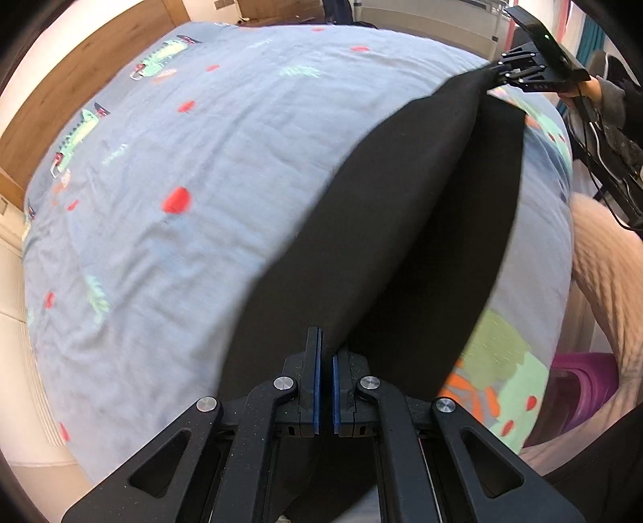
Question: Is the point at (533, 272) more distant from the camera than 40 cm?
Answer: no

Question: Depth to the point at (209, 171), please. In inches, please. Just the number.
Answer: 9.6

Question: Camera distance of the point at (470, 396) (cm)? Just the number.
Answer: 14.3

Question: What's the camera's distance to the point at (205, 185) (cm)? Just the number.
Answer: 23.6

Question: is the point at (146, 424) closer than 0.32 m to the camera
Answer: yes

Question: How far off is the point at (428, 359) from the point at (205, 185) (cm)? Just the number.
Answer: 26.8

